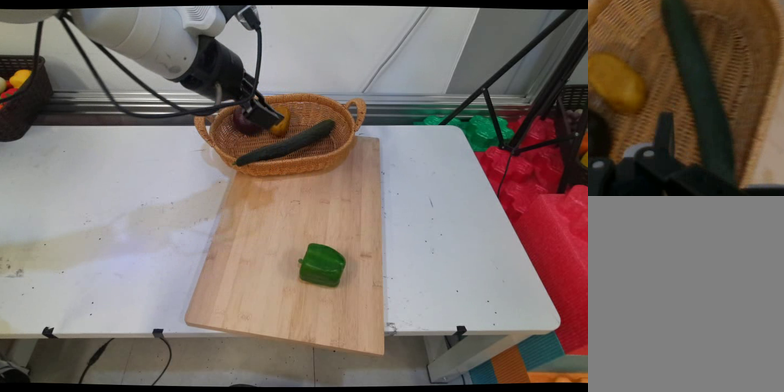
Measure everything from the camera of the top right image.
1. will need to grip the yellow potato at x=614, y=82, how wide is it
About 1.9 inches across.
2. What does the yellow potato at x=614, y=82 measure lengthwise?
Roughly 3.5 inches at its longest.
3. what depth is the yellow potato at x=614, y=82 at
Depth: 17.9 inches.
